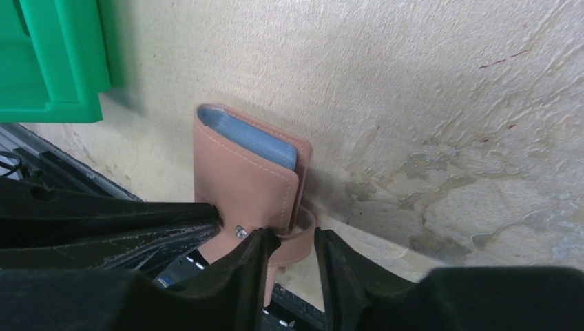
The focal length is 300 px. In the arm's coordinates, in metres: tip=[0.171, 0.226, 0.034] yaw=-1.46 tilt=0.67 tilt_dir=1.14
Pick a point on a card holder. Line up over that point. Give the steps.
Card holder: at (250, 186)
Going straight down, the gripper lands at: (293, 222)
Offset right in the picture ≈ -0.023 m
Offset up in the picture ≈ 0.016 m
Picture right, in the arm's axes = (cos(yaw), sin(yaw)) = (cos(-1.46), sin(-1.46)) = (0.111, -0.994)
Picture up, in the arm's axes = (-sin(yaw), cos(yaw)) = (0.994, 0.111)
Move = offset right × picture right + offset up × picture up = -0.023 × (0.111, -0.994) + 0.016 × (0.994, 0.111) = (0.013, 0.025) m
Goal = tip + move = (0.171, 0.226) + (0.013, 0.025) = (0.184, 0.251) m
Distance to move = √(0.013² + 0.025²) = 0.028 m
Lined up to begin with (within 0.02 m)? 0.028 ≥ 0.02, so no
